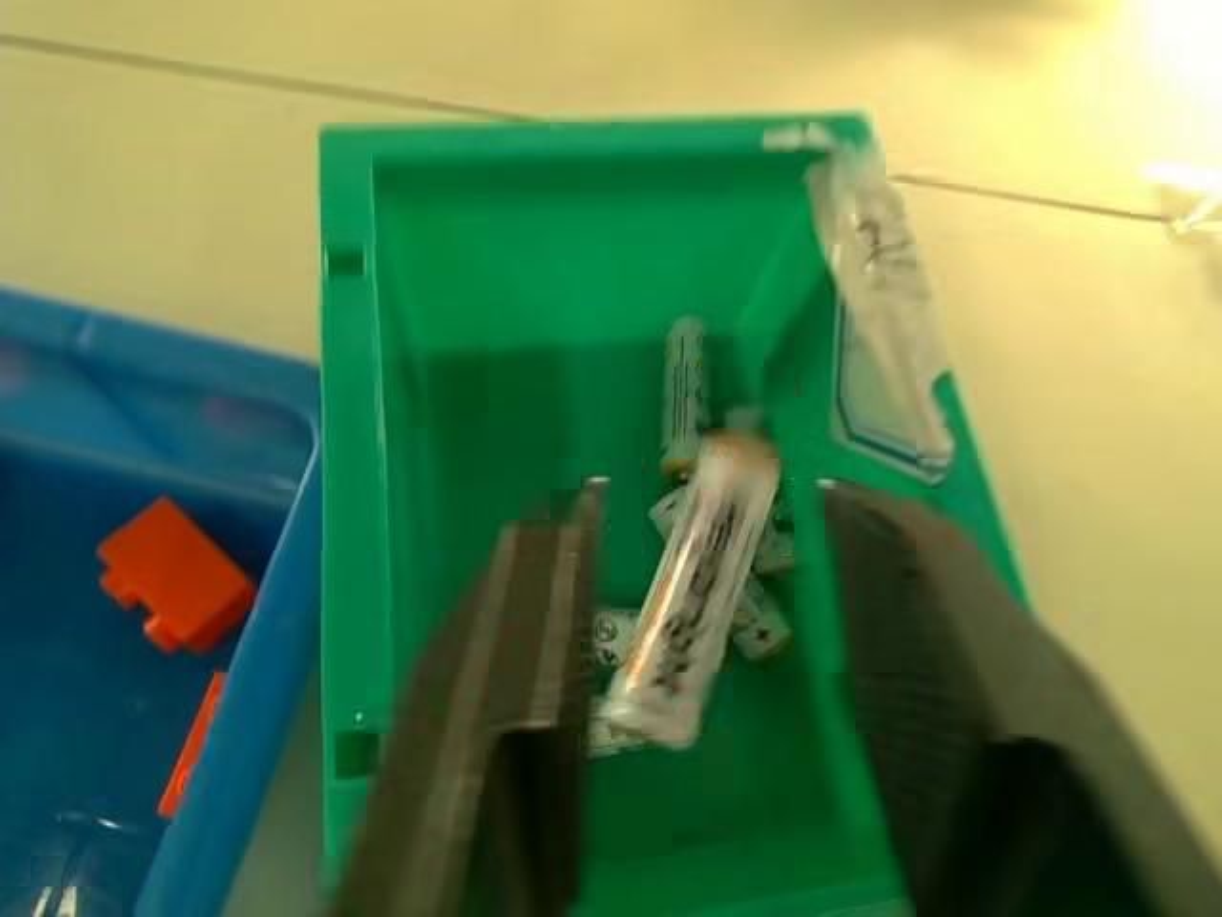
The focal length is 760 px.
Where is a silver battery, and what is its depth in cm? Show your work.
Position in the image: (663, 679)
Edges: (645, 736), (742, 436)
Apparent span = √((742 − 645)² + (736 − 436)²) = 315 px
Actual span ≈ 8.0 cm
Depth = focal length × actual span ÷ apparent span = 760 × 8.0 ÷ 315 = 19.3 cm
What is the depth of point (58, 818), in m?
0.178
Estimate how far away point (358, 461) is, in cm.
13.9
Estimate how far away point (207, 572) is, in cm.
18.9
